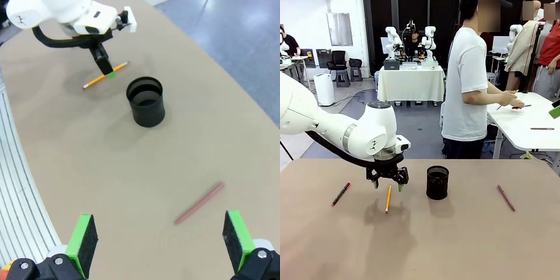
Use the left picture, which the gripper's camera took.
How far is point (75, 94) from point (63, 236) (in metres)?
0.39

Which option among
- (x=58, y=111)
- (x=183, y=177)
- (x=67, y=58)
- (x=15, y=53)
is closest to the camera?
(x=183, y=177)

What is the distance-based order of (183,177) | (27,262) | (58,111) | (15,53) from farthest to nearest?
(15,53)
(58,111)
(183,177)
(27,262)

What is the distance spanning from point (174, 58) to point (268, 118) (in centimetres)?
31.7

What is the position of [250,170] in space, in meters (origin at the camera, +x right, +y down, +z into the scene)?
(0.255, 0.069, 0.514)

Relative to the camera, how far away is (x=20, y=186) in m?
0.73

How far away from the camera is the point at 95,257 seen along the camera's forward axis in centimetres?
48.9

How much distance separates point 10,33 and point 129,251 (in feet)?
9.56

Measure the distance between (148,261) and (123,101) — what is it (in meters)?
0.40

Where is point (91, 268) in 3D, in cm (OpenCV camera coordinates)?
(-11.1, 28.4, 47.8)

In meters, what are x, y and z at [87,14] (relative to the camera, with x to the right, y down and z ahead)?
(-0.112, -0.263, 0.454)

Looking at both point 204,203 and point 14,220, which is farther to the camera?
point 14,220

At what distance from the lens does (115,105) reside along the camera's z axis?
0.64 m

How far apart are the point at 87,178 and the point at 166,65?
1.244 feet

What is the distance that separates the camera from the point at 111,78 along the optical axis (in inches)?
26.75

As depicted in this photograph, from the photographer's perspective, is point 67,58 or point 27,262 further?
point 67,58

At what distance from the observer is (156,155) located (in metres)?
0.56

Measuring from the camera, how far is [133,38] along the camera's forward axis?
739 mm

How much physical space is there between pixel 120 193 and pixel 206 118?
0.912 feet

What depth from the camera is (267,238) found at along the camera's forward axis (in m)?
0.44

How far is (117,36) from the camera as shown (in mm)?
754

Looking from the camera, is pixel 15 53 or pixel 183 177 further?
pixel 15 53

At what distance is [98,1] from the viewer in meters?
0.87
